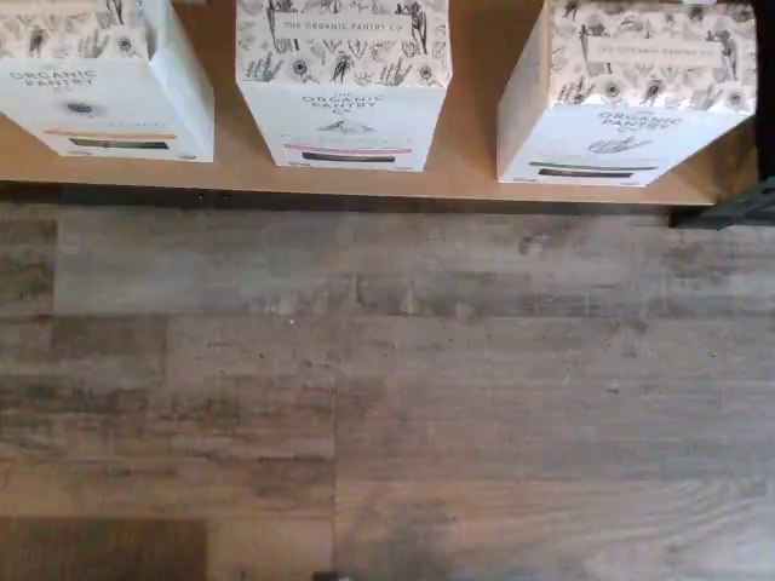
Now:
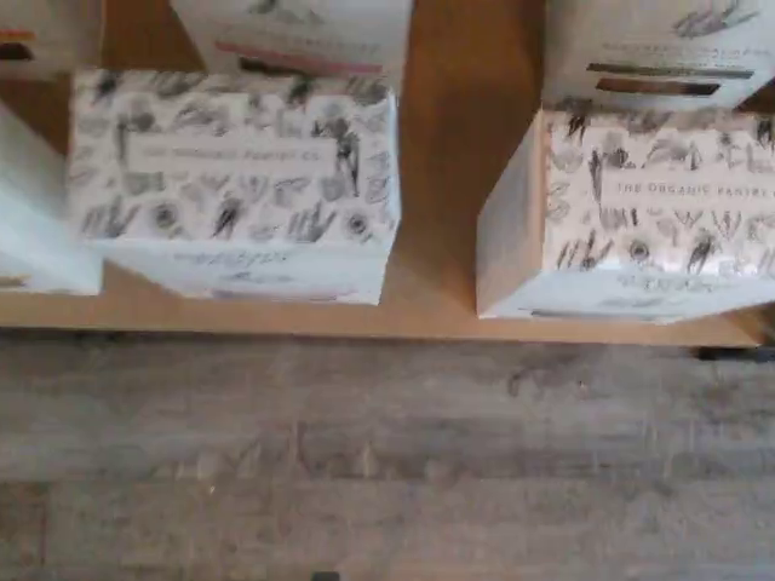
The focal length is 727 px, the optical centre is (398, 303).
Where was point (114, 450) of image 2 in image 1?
[217, 291]
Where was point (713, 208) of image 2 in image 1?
[660, 63]
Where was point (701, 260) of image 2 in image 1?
[653, 97]
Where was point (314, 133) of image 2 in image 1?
[397, 12]
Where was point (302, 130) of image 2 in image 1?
[389, 9]
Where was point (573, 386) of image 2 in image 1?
[570, 248]
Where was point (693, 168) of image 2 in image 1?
[648, 37]
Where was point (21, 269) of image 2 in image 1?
[175, 125]
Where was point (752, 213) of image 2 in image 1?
[686, 66]
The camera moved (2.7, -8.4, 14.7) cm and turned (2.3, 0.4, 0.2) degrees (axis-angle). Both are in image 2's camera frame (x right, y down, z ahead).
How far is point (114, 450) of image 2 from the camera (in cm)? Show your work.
In image 1: (217, 291)
Lens distortion: small
Without the rotation = (217, 291) rotated by (-2.3, -0.4, -0.2) degrees = (212, 321)
Disparity in y = 321 - 450 = -129 px
Pixels from centre = 321 - 303 = 18 px
Depth = (focal length * move down - pixels from centre * move ahead) / disparity = (727 * (-8.4) - 18 * 14.7) / (-129) = (-6106.8 - 264.6) / (-129) = -6371.4 / (-129) = 49.4 cm
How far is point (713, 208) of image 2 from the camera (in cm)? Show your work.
In image 1: (660, 63)
Lens distortion: small
Without the rotation = (660, 63) rotated by (-2.3, -0.4, -0.2) degrees = (650, 95)
Disparity in y = 95 - 208 = -113 px
Pixels from centre = 95 - 303 = -208 px
Depth = (focal length * move down - pixels from centre * move ahead) / disparity = (727 * (-8.4) - (-208) * 14.7) / (-113) = (-6106.8 - (-3057.6)) / (-113) = -3049.2 / (-113) = 27.0 cm
